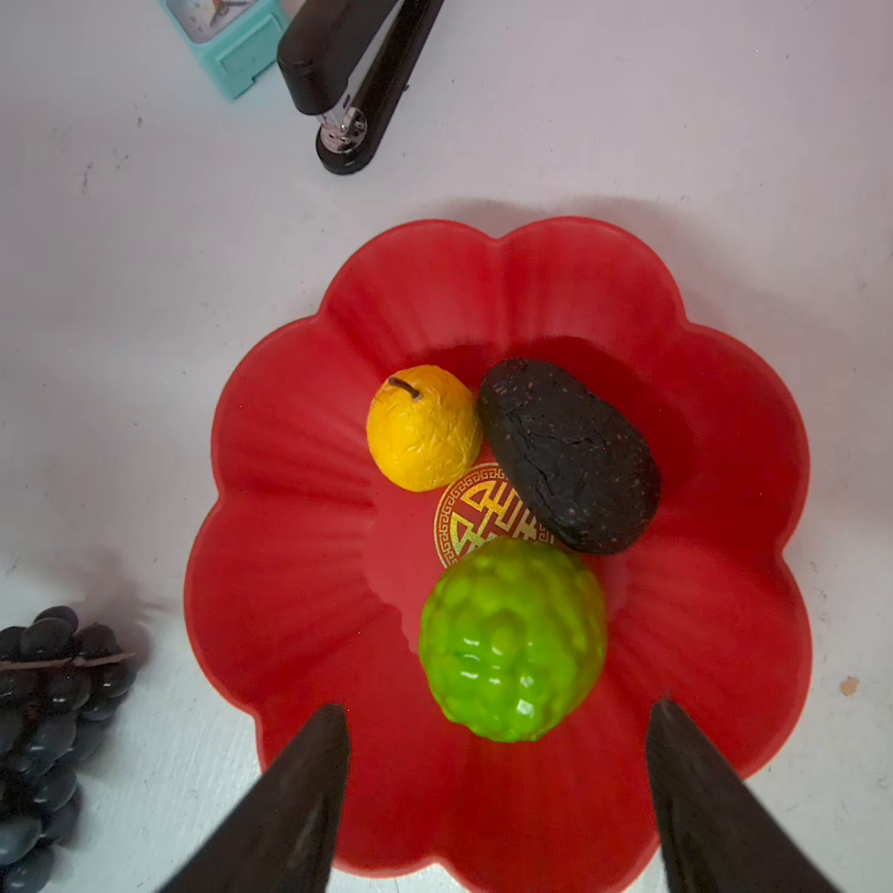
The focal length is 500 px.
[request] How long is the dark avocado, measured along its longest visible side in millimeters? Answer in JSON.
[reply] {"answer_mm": 88}
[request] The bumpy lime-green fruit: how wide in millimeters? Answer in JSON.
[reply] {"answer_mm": 67}
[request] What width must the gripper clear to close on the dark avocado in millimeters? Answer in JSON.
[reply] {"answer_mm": 48}
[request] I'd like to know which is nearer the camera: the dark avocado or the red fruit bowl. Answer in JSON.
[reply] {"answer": "dark avocado"}
